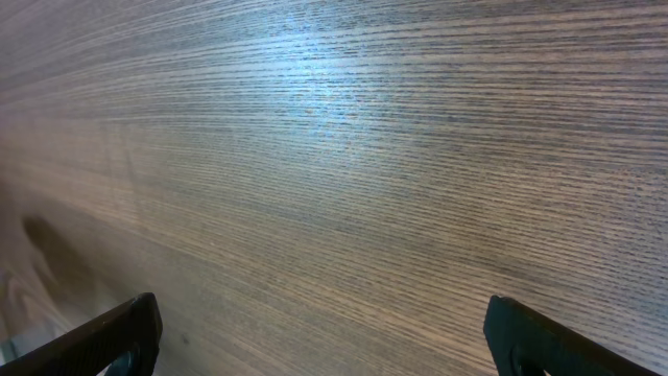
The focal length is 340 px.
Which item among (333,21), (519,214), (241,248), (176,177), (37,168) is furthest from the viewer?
(37,168)

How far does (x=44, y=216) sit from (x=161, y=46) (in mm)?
359

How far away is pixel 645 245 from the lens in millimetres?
115

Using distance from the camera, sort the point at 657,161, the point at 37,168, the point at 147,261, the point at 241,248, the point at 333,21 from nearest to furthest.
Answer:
the point at 657,161, the point at 333,21, the point at 241,248, the point at 147,261, the point at 37,168

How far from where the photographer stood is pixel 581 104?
0.379ft

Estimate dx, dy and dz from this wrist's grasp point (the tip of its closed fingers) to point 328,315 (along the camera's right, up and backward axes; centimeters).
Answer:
(-0.1, -4.2, -10.8)

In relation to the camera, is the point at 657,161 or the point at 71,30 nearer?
the point at 657,161

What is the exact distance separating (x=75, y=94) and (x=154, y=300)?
1.036 feet

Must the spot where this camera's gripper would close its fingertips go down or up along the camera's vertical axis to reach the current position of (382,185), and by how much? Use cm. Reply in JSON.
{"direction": "up", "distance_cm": 3.6}

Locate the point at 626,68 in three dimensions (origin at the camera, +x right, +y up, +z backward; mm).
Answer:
(95, 38, -107)

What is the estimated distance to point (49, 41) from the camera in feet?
1.05

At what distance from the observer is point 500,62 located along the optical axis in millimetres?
126

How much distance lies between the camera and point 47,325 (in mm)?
557

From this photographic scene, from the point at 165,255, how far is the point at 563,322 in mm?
284

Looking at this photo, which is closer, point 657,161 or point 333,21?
point 657,161

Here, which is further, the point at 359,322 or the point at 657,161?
the point at 359,322

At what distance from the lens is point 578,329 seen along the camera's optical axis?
5.17 inches

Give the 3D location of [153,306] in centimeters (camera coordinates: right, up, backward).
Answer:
(-4.8, -3.2, -9.1)

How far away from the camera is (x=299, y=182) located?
0.627 feet

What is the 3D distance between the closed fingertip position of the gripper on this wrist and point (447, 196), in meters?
0.08

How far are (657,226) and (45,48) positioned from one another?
0.47 metres

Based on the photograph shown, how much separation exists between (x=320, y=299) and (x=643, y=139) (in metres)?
0.17

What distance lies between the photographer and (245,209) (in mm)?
221

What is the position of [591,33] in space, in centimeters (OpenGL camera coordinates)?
(8.6, 5.0, -11.0)

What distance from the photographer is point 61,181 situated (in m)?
0.38

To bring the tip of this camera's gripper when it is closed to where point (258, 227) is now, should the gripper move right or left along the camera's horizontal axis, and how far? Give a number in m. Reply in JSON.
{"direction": "left", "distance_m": 0.046}

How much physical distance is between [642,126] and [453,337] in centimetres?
11.4
